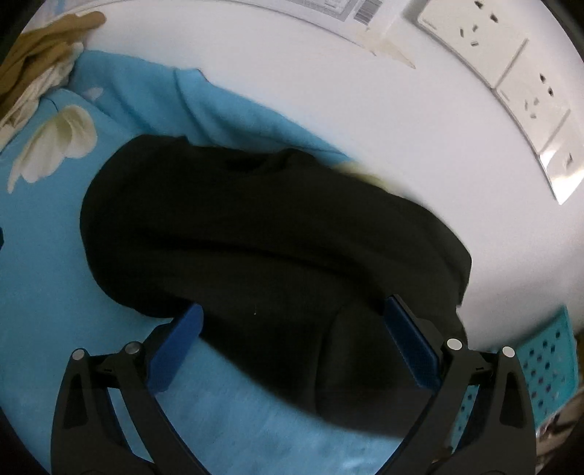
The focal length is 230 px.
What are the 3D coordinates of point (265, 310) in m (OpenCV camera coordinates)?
(-0.012, 0.035, 0.104)

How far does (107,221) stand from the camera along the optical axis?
3.36 inches

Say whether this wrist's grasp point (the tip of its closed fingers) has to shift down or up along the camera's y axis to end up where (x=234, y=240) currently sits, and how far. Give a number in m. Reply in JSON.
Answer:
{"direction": "up", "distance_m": 0.035}

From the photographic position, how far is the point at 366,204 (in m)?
0.145

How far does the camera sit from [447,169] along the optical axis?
17.5 cm

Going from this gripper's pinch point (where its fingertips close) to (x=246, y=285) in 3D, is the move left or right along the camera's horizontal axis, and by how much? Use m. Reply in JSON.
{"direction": "left", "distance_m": 0.023}

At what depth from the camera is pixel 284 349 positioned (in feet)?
0.322

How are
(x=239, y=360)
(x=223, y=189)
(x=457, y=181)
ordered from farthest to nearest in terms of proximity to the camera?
(x=457, y=181) → (x=223, y=189) → (x=239, y=360)

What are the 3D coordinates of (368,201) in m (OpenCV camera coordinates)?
(0.052, -0.025, 0.147)

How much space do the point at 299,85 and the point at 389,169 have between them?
4.74 inches

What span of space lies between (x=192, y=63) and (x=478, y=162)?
32.5 centimetres

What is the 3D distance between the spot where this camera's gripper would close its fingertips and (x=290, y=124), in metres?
0.161

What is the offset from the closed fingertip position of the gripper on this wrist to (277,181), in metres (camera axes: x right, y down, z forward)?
(-0.010, -0.070, 0.003)

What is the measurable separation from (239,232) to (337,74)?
0.540 feet

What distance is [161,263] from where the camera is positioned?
0.306ft

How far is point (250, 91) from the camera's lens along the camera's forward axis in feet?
0.639

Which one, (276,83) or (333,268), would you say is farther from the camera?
(276,83)

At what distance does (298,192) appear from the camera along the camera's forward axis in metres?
0.132

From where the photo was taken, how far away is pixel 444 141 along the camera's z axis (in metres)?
0.160

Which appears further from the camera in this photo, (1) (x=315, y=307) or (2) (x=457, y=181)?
(2) (x=457, y=181)

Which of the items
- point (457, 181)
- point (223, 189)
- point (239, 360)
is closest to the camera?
point (239, 360)

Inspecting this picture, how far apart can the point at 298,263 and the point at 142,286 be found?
0.264 feet

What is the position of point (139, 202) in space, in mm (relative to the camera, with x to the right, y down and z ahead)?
(-79, -18, 97)

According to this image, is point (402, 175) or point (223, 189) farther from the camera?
point (402, 175)

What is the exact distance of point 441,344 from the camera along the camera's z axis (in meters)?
0.066

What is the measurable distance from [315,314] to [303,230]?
0.148 feet

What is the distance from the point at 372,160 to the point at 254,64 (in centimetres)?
15.4
